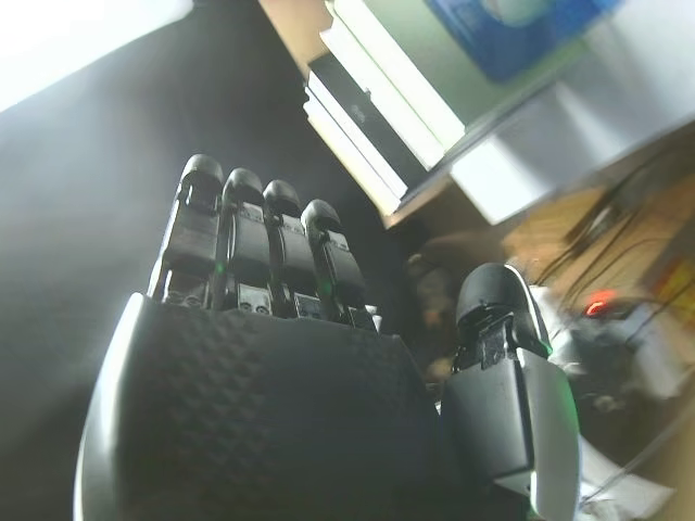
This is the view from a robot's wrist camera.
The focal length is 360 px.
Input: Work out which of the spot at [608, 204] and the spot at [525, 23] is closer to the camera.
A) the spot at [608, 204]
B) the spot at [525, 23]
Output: B
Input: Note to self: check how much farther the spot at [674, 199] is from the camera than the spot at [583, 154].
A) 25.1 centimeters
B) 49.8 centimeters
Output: A
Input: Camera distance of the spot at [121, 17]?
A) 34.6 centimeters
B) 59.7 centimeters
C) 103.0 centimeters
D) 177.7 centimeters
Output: B
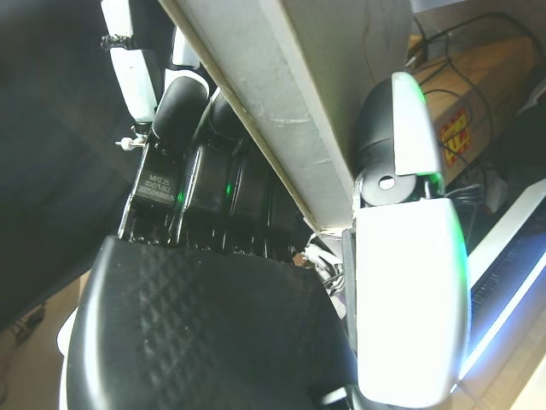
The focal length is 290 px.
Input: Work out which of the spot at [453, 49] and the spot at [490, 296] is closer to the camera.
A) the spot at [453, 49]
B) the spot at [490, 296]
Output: B
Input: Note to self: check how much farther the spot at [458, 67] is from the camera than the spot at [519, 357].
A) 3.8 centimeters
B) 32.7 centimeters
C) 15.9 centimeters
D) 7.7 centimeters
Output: B
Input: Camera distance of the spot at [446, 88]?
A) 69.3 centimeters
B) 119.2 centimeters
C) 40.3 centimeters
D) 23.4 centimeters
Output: A
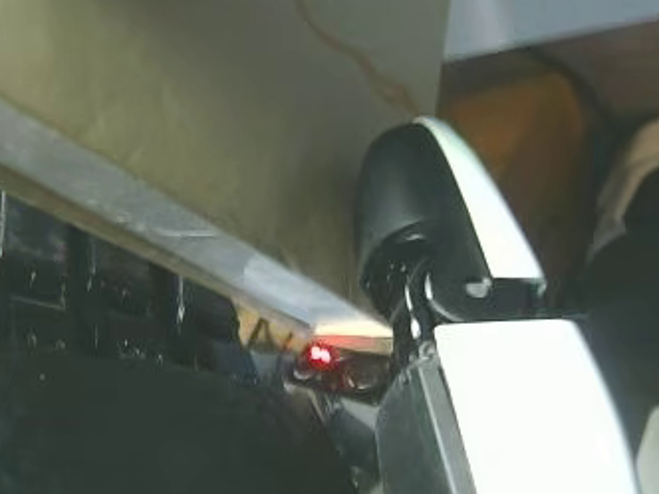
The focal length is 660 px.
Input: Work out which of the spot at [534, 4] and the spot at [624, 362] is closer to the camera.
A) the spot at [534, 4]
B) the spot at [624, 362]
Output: A
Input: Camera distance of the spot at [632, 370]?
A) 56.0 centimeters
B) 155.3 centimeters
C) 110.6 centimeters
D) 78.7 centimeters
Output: D
